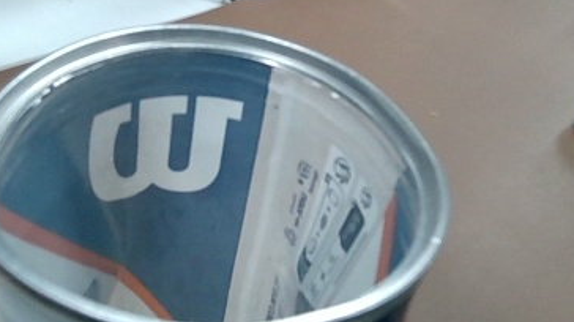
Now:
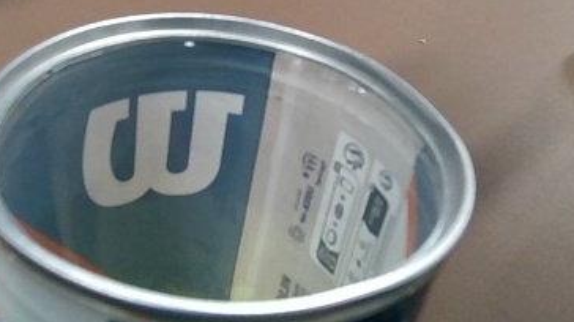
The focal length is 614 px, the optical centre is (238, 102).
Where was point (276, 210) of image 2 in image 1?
moved
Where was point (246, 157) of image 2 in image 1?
moved
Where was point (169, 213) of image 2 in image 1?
moved
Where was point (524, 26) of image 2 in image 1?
[522, 98]
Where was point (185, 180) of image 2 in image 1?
moved
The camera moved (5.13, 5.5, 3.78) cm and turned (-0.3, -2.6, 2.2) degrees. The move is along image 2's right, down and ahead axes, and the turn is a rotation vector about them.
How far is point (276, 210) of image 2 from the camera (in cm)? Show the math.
In image 1: it moved, so can't triangulate
Estimated depth: about 15.4 cm
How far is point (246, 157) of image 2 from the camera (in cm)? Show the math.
In image 1: it moved, so can't triangulate
Estimated depth: about 15.2 cm
